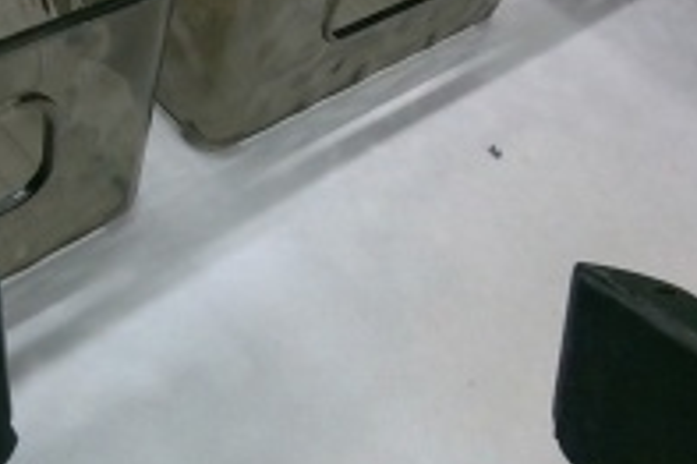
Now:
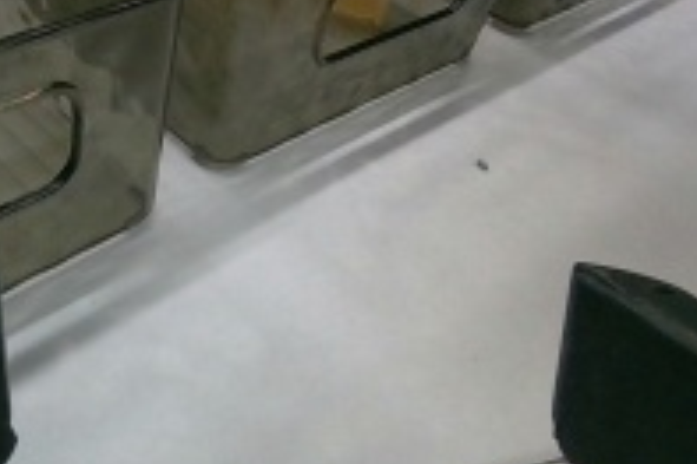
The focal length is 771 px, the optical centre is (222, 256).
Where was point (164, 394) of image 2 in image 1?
[139, 421]
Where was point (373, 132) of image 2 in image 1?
[381, 108]
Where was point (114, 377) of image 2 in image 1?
[86, 399]
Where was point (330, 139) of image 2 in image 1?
[334, 115]
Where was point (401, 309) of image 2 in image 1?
[397, 323]
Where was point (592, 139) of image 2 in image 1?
[615, 122]
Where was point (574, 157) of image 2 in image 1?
[594, 143]
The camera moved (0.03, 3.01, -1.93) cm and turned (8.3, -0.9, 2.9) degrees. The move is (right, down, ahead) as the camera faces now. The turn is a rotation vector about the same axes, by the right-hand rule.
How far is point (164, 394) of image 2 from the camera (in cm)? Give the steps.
In image 1: (139, 421)
Lens distortion: small
With the camera's turn undone = (139, 421) rotated by (-8.3, 0.9, -2.9) degrees = (160, 546)
Disparity in y = 546 - 394 = 152 px
Pixels from centre = 546 - 256 = 290 px
Depth = (focal length · move down - pixels from centre · move ahead) / disparity = (771 · 3.01 - 290 · (-1.93)) / 152 = (2320.71 - (-559.7)) / 152 = 2880.41 / 152 = 19.0 cm
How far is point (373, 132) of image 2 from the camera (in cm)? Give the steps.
In image 1: (381, 108)
Lens distortion: small
With the camera's turn undone = (381, 108) rotated by (-8.3, 0.9, -2.9) degrees = (386, 213)
Disparity in y = 213 - 132 = 81 px
Pixels from centre = 213 - 256 = -43 px
Depth = (focal length · move down - pixels from centre · move ahead) / disparity = (771 · 3.01 - (-43) · (-1.93)) / 81 = (2320.71 - 82.99) / 81 = 2237.72 / 81 = 27.6 cm
